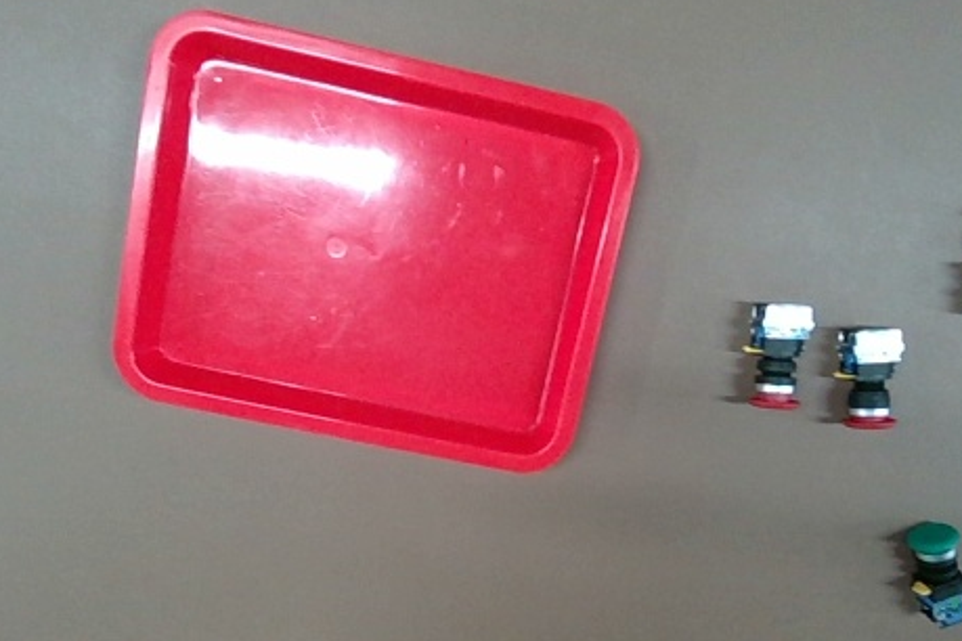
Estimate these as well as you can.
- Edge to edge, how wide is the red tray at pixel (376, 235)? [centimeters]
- It measures about 33.2 cm.
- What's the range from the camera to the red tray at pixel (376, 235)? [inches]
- It's about 23.1 in away.
